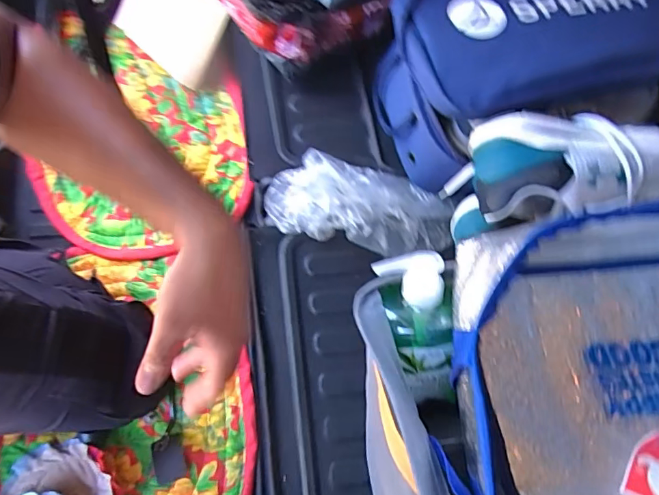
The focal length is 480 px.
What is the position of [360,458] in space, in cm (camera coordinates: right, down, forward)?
(3.5, 23.8, 53.7)

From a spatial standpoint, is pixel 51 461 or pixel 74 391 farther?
pixel 51 461

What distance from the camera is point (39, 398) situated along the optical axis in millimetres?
548

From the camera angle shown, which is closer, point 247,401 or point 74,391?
point 74,391

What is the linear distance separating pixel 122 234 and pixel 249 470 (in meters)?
0.42

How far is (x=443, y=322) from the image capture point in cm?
43.6

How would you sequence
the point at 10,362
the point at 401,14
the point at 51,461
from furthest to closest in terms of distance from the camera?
the point at 51,461, the point at 401,14, the point at 10,362

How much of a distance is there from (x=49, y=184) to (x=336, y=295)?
551mm

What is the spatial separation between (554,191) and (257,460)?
541 mm

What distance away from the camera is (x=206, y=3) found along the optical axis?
85.6 centimetres

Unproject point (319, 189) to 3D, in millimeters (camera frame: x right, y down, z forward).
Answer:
(-12, -73, 592)

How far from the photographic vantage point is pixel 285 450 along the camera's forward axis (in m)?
0.55

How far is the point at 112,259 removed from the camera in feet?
2.55

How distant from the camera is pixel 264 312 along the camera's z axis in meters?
0.61

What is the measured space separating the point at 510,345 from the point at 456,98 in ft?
0.90

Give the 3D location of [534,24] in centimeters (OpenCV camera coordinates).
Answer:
(24.1, -26.3, 56.1)

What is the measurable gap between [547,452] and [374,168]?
40.1 cm

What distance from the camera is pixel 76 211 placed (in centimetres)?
79.6

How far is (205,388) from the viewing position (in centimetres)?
40.5

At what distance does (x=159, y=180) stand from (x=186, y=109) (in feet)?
1.74

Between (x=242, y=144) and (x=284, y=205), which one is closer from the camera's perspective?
(x=284, y=205)

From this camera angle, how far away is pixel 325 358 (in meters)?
0.58

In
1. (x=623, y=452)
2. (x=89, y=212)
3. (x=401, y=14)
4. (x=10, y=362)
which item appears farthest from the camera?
(x=89, y=212)
